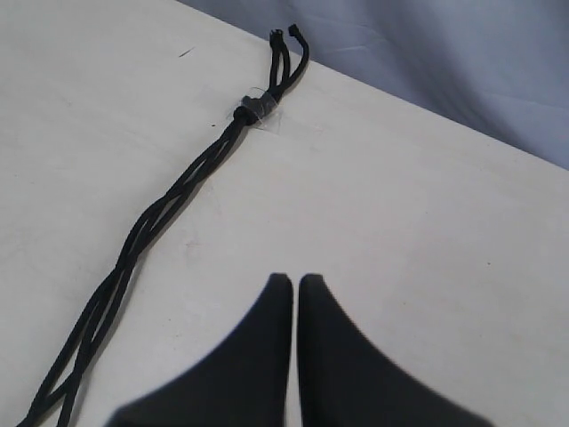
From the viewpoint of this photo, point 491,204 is 0.435 m away.
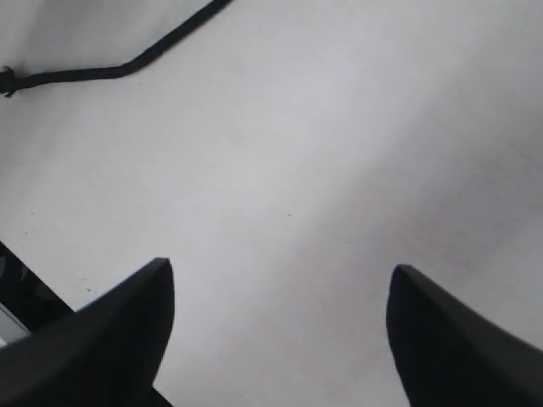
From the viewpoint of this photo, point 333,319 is 0.248 m away.
